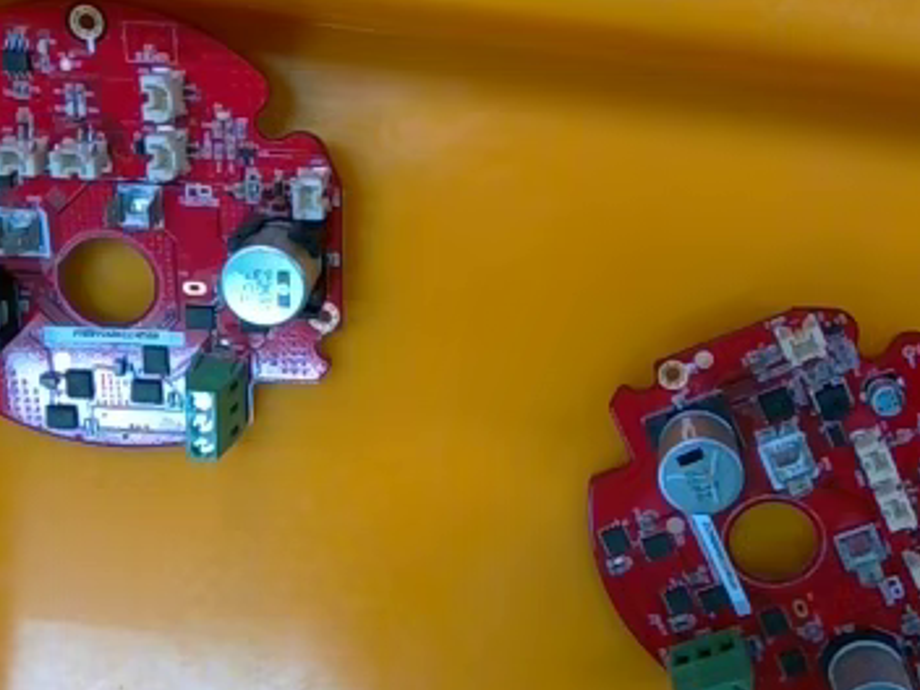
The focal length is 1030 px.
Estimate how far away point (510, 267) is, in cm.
20.8
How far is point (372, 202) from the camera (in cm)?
20.5
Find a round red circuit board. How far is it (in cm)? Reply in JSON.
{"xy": [918, 497], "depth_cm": 20.6}
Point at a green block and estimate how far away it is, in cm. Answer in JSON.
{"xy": [709, 673], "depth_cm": 21.0}
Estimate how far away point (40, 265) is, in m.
0.20
